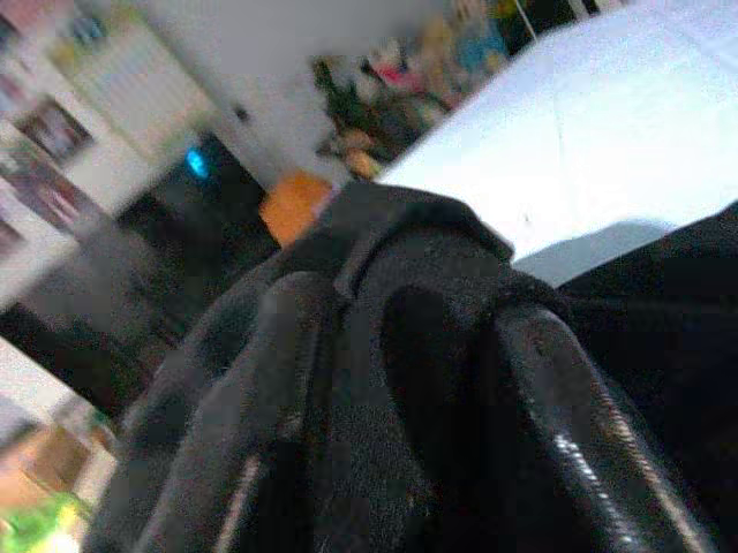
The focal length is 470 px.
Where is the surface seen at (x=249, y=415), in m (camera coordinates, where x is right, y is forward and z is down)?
(-0.016, 0.061, 0.018)

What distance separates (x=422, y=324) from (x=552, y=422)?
0.118 ft

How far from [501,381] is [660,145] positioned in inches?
11.55

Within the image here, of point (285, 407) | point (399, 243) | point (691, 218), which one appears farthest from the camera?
point (691, 218)

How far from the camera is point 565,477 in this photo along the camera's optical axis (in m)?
0.06

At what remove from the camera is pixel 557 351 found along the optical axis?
0.07m

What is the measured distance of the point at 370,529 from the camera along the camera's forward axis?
0.07m

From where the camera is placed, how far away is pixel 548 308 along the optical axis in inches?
3.51

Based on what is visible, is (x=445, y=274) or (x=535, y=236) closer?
(x=445, y=274)

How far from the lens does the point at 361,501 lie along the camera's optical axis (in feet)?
0.24

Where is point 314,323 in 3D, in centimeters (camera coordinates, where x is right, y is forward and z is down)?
(-1.0, 7.7, 0.8)

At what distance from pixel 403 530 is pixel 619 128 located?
368 mm

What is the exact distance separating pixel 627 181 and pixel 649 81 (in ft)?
0.52

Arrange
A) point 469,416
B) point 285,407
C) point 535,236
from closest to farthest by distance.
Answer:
point 285,407, point 469,416, point 535,236

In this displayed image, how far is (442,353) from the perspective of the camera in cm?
8.7

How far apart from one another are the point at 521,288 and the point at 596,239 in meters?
0.20

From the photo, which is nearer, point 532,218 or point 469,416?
point 469,416

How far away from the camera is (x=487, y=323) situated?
83mm

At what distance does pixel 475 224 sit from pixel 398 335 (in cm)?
5.4

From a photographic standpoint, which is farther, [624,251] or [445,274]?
[624,251]

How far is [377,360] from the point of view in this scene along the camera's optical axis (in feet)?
0.29

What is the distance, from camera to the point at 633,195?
0.902ft

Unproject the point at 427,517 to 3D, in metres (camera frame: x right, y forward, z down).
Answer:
(0.008, 0.073, 0.038)
